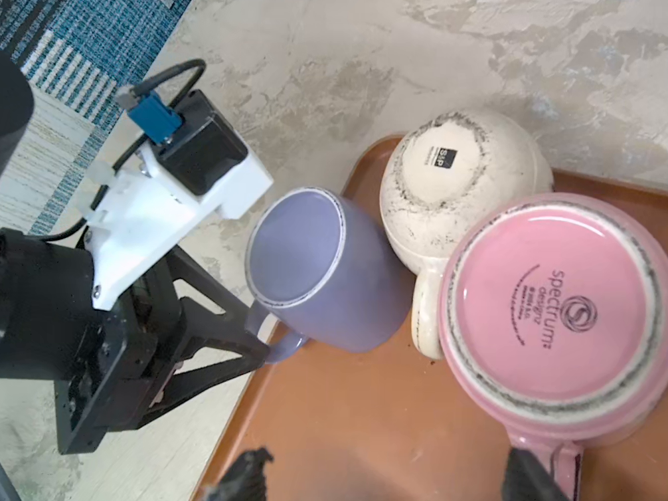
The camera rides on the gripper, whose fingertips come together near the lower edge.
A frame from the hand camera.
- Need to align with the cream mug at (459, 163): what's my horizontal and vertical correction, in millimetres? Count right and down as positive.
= 41, -9
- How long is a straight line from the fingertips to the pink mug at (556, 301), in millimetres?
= 97
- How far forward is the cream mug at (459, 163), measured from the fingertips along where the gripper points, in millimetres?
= 160
